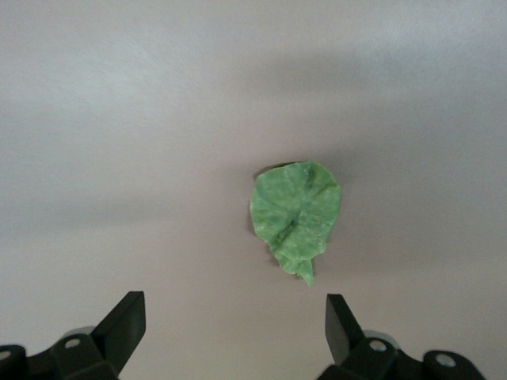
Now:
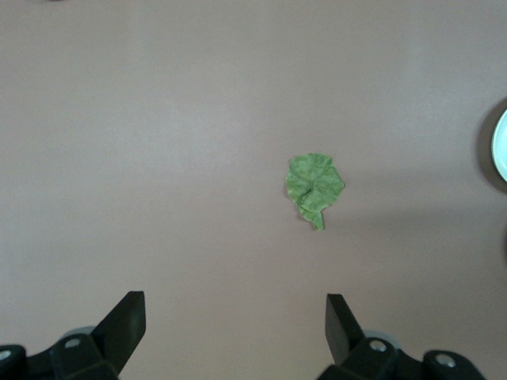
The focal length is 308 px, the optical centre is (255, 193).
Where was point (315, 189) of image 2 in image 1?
[302, 224]
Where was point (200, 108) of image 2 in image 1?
[70, 79]
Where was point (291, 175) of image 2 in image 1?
[259, 200]
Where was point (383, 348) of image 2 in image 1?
on the gripper
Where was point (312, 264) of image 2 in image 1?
[295, 324]
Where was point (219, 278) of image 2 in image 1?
[155, 352]
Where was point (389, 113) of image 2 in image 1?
[436, 86]
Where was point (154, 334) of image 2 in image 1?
out of view
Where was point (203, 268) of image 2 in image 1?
hidden
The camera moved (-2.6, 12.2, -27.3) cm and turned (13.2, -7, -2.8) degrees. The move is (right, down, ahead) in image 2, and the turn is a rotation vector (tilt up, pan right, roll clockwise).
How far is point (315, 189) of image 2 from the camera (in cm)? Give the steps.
In image 1: (302, 224)
Lens distortion: small
Corrected for the turn = (302, 224) rotated by (-13.2, 7, 2.8) degrees = (342, 304)
Parallax in y = 304 - 189 = 115 px
Pixels from centre = 304 - 193 = 111 px
Depth = (focal length * move down - pixels from centre * move ahead) / parallax = (308 * 12.2 - 111 * (-27.3)) / 115 = (3757.6 - (-3030.3)) / 115 = 6787.9 / 115 = 59.0 cm
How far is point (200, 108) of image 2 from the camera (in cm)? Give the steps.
In image 1: (70, 79)
Lens distortion: small
Corrected for the turn = (70, 79) rotated by (-13.2, 7, 2.8) degrees = (130, 152)
Parallax in x = 130 - 200 = -70 px
Pixels from centre = 130 - 255 = -125 px
Depth = (focal length * move right - pixels from centre * move ahead) / parallax = (308 * (-2.6) - (-125) * (-27.3)) / (-70) = (-800.8 - 3412.5) / (-70) = -4213.3 / (-70) = 60.2 cm
